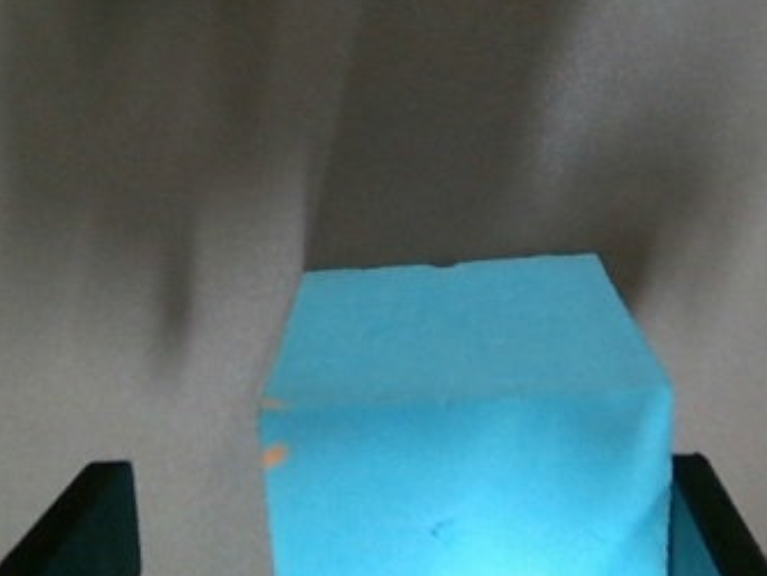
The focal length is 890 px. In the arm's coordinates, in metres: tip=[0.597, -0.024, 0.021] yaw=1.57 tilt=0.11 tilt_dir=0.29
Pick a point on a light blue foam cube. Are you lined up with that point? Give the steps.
Light blue foam cube: pixel (468, 489)
Spot straight below the gripper: (400, 482)
Error right in the image ≈ 0.011 m
Error up in the image ≈ 0.018 m
Image right, in the arm's axes = (cos(yaw), sin(yaw)) = (cos(1.57), sin(1.57)) = (0.001, 1.000)
Image up, in the arm's axes = (-sin(yaw), cos(yaw)) = (-1.000, 0.001)
Move = error right × image right + error up × image up = 0.011 × (0.001, 1.000) + 0.018 × (-1.000, 0.001) = (-0.018, 0.011) m
New position = tip + move = (0.597, -0.024) + (-0.018, 0.011) = (0.579, -0.013) m
Distance to move = √((-0.018)² + 0.011²) = 0.021 m
Lined up (within 0.02 m)? 0.021 ≥ 0.02, so no
